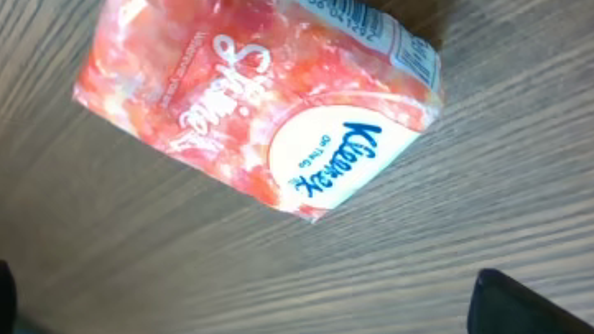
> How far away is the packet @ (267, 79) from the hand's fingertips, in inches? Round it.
about 2in
